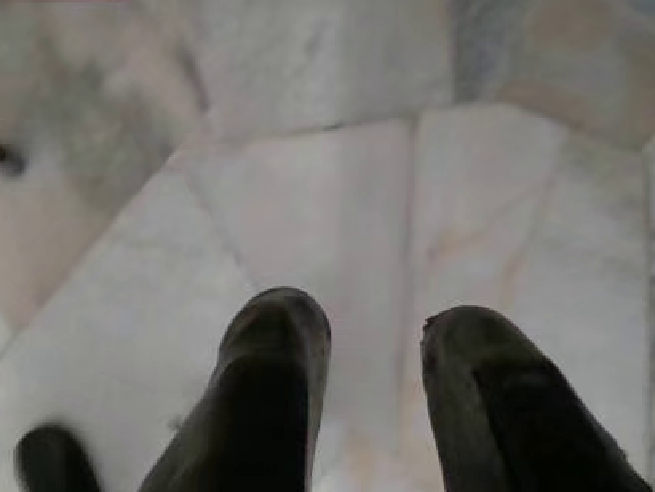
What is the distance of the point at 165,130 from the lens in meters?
0.65

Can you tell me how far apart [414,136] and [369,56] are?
9.1 cm

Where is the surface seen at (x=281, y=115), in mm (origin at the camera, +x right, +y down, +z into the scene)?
(-45, -128, 649)

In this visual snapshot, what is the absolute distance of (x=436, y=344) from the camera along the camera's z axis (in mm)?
91

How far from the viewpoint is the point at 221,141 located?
647 mm

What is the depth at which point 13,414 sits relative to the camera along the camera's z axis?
0.64 meters

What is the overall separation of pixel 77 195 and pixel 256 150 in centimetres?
18.2

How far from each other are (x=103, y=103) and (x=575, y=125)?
1.547ft

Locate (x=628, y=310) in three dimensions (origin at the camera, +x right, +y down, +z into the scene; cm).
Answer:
(30.6, 6.6, 64.3)

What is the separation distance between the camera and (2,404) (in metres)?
0.64

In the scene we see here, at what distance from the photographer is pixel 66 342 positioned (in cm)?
63.9

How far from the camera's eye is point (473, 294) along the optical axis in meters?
0.64

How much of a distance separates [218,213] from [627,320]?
0.43m

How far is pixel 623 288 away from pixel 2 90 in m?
0.65

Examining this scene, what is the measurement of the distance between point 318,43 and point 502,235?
10.45 inches

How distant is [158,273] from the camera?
2.109 feet

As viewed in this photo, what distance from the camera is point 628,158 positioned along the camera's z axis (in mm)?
650

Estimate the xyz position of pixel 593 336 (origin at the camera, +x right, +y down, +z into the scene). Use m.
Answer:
(0.270, 0.092, 0.642)
